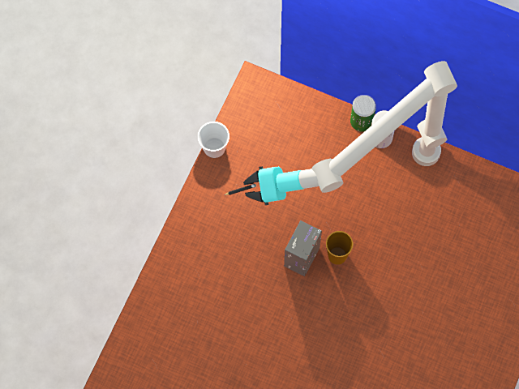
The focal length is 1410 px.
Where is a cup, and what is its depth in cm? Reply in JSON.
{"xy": [338, 246], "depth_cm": 390.2}
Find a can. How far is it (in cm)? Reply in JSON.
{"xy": [362, 113], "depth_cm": 391.0}
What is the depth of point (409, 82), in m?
4.47
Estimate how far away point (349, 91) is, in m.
4.74
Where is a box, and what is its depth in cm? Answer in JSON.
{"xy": [302, 248], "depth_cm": 374.4}
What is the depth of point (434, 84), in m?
3.46
